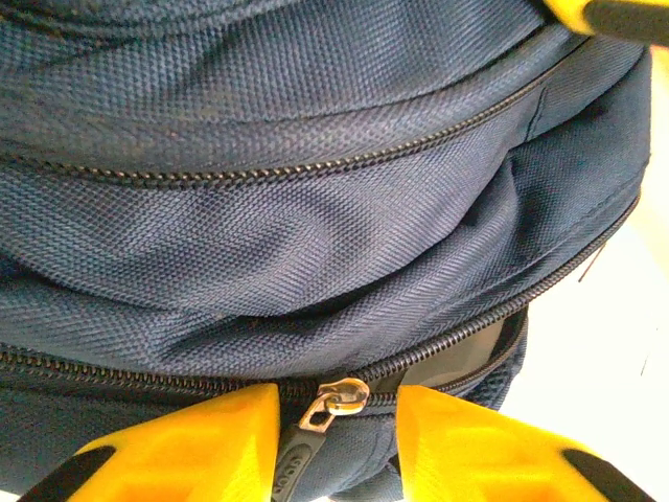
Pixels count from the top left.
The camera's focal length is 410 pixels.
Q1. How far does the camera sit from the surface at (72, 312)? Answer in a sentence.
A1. Its depth is about 7.4 cm.

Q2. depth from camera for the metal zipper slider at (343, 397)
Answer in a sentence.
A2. The metal zipper slider at (343, 397) sits about 10.1 cm away.

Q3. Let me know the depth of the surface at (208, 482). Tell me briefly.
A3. About 5.6 cm from the camera.

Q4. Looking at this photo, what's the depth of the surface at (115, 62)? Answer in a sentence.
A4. The camera is 6.1 cm from the surface at (115, 62).

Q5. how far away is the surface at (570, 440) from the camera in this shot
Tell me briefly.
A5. Estimated at 6.7 cm.

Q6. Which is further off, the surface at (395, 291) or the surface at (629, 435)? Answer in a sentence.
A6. It would be the surface at (629, 435).

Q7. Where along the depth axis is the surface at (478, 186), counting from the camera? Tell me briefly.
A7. Roughly 10.0 cm.

